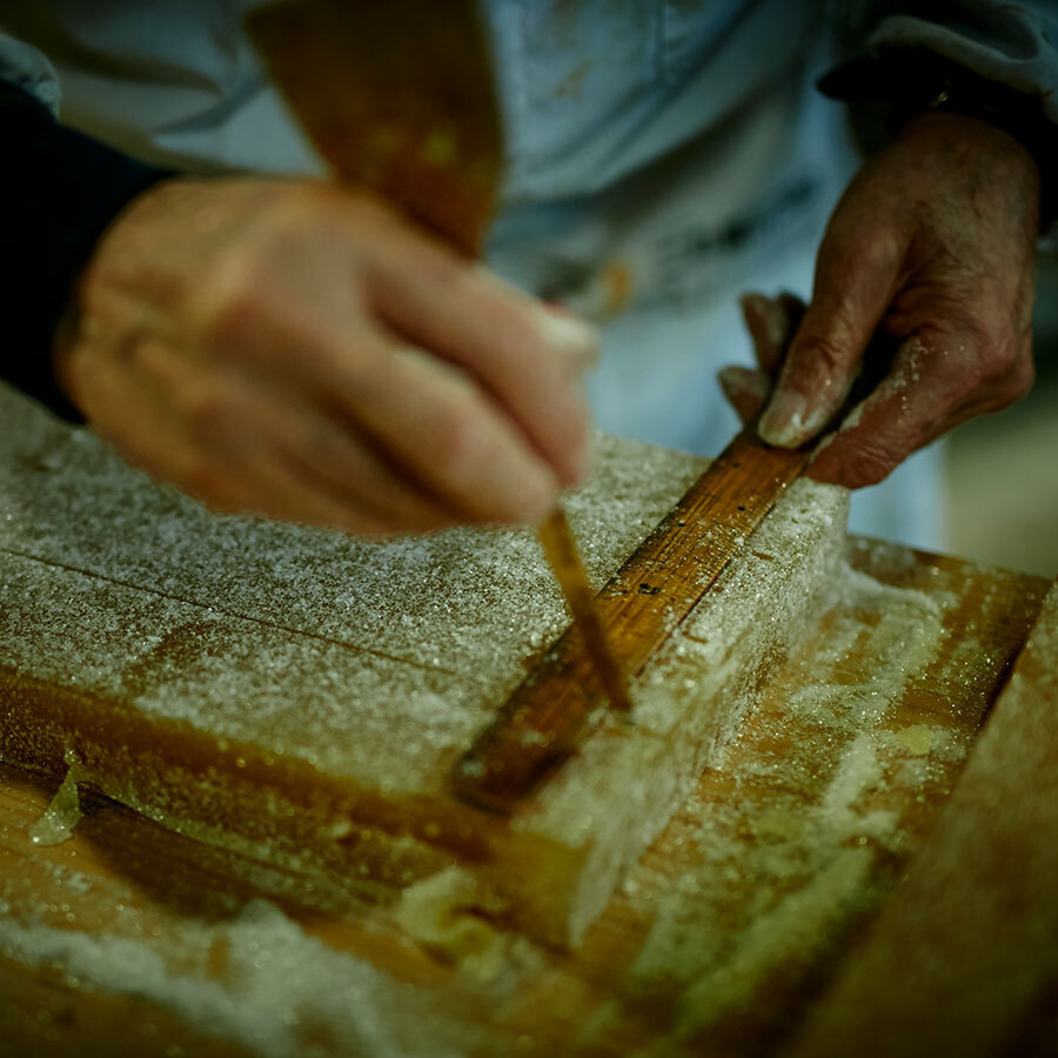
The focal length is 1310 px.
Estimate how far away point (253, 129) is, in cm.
46.3
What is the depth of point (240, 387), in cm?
25.1
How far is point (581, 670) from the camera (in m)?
0.303
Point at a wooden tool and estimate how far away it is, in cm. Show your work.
Pixel: (627, 621)
Edge pixels: (471, 801), (778, 448)
Size in pixels = sqrt((778 - 471)^2 + (801 - 448)^2) = 468 px
True size: about 11.5 cm
Depth = focal length * true size / size in pixels = 1310 * 11.5 / 468 = 32.2 cm
